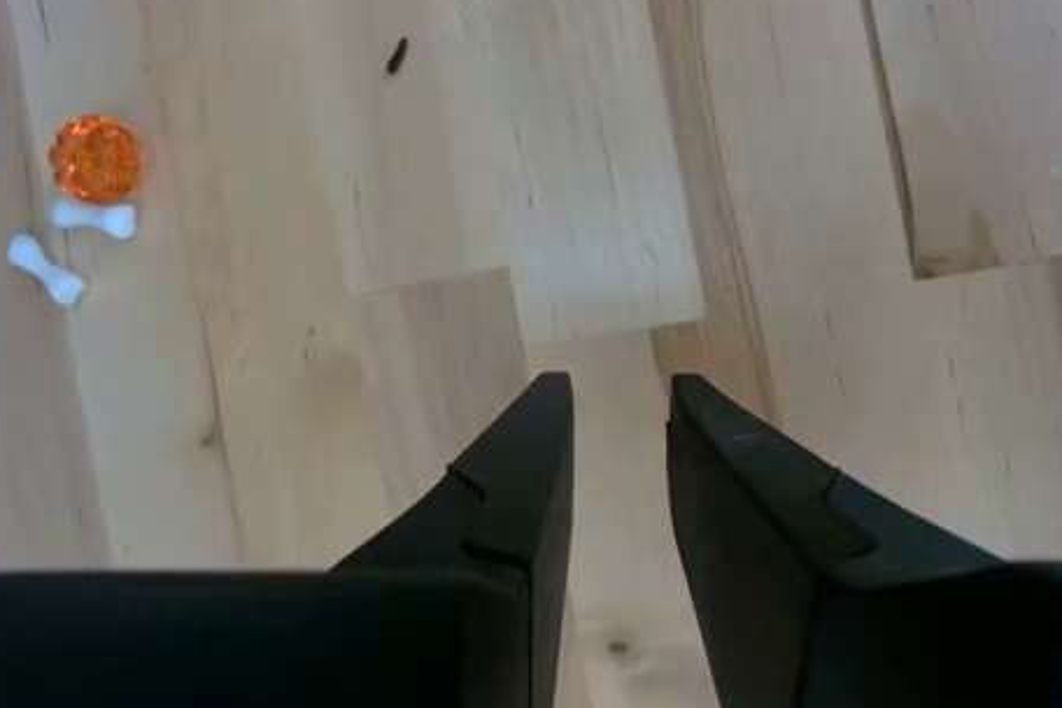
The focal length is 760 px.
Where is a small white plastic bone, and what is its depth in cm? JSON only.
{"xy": [24, 250], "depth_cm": 21.0}
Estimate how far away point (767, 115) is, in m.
0.164
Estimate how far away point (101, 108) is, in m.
0.208
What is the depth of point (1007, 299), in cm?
15.4
